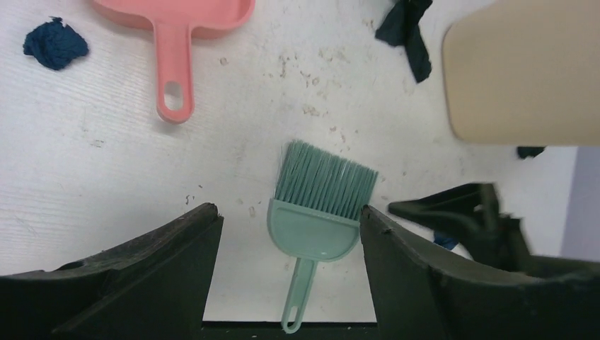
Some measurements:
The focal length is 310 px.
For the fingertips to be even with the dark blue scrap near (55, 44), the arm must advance 120 mm.
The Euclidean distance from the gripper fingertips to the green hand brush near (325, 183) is 191 mm.
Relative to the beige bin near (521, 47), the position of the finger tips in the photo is lower.
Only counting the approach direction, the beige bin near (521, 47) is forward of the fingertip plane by 236 mm.
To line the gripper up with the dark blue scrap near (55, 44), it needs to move 166 mm to the left.
